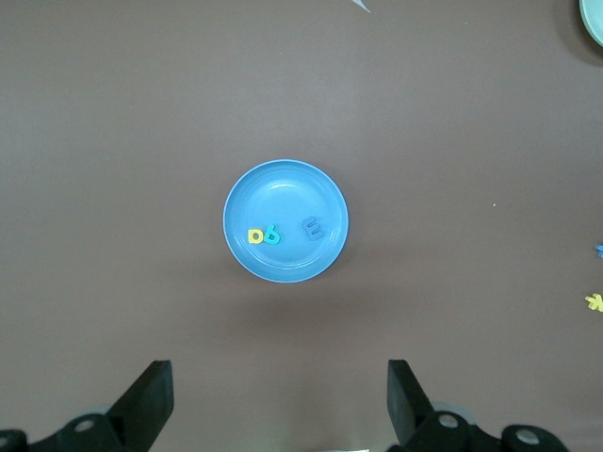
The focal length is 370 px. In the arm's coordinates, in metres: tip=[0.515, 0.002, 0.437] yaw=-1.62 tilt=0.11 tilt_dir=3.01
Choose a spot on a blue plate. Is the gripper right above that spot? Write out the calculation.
Blue plate: at (285, 211)
Going straight down, the gripper lands at: (300, 215)
Offset right in the picture ~ -0.023 m
Offset up in the picture ~ 0.008 m
Picture right, in the arm's axes = (cos(yaw), sin(yaw)) = (cos(-1.62), sin(-1.62)) = (-0.049, -0.999)
Picture up, in the arm's axes = (-sin(yaw), cos(yaw)) = (0.999, -0.049)
Move = offset right * picture right + offset up * picture up = -0.023 * (-0.049, -0.999) + 0.008 * (0.999, -0.049) = (0.009, 0.023) m
Target = tip + move = (0.515, 0.002) + (0.009, 0.023) = (0.524, 0.025) m
Distance to move = sqrt(0.009**2 + 0.023**2) = 0.025 m
Lined up (within 0.02 m)? 0.025 >= 0.02, so no
